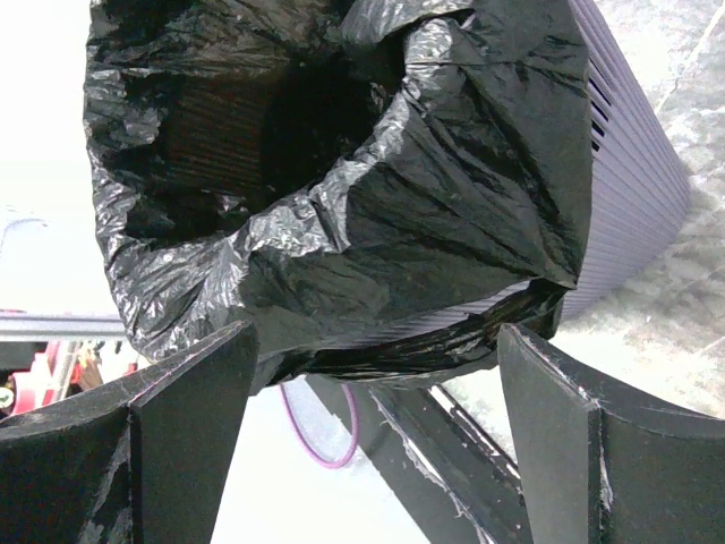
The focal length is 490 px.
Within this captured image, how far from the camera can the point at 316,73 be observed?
287 mm

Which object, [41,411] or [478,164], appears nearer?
[41,411]

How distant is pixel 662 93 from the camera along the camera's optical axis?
1.162 ft

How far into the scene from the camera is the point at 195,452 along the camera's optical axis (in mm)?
108

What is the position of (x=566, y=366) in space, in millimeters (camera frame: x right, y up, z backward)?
(42, -20, -99)

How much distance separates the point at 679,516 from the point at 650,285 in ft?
1.115

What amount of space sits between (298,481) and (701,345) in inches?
18.34

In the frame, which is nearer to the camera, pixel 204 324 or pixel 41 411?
pixel 41 411

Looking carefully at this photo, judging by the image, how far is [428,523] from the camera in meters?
0.459

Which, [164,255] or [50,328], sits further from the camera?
[50,328]

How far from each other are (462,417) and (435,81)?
376mm

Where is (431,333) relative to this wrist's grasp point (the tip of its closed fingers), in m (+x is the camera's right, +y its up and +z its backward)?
(0.022, -0.006, -0.039)

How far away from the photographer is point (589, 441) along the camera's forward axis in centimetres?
7.7

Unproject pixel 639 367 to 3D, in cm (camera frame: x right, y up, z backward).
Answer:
(20.3, -7.0, -34.6)

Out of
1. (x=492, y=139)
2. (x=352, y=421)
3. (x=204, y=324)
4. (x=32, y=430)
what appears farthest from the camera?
(x=352, y=421)

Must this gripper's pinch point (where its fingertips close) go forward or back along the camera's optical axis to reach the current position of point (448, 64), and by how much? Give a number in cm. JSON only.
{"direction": "back", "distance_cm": 1.9}

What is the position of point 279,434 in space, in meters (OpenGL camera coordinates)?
(-0.106, -0.209, -0.639)

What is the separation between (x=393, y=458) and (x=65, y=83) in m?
0.580

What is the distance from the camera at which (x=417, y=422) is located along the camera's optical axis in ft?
1.592

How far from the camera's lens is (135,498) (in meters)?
0.084

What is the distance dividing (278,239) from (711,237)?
0.315 metres

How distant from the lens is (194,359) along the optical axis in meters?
0.110

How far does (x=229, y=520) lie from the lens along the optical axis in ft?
2.298

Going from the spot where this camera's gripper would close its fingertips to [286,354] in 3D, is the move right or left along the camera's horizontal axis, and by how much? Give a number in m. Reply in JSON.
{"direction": "left", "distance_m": 0.033}

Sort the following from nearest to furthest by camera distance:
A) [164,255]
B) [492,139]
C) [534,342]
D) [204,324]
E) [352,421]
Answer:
[534,342] < [492,139] < [204,324] < [164,255] < [352,421]

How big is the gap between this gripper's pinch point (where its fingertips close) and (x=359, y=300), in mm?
13
